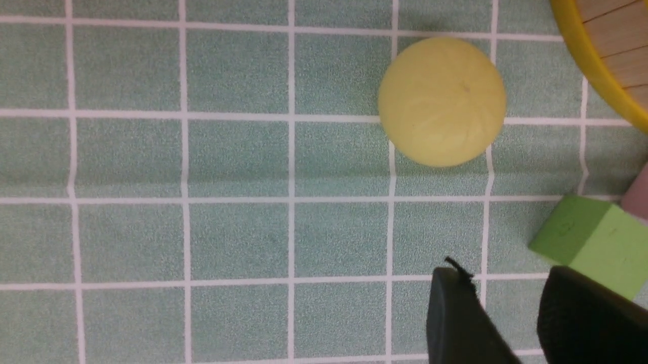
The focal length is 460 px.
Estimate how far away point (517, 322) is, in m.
0.236
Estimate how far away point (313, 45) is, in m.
0.216
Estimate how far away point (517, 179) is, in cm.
23.0
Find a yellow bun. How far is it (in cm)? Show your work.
Position in the image: (442, 94)
Edges: (441, 37), (441, 166)
Apparent size = 166 - 37 = 129 px
Actual size ≈ 5.4 cm
Distance = focal length × actual size / apparent size = 460 × 5.4 / 129 = 19.3 cm
